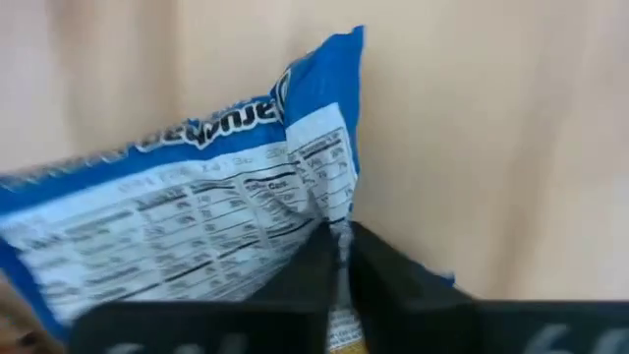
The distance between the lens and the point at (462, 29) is 10 cm.
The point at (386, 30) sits 11 cm from the camera.
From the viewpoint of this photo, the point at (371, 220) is 12 cm away.
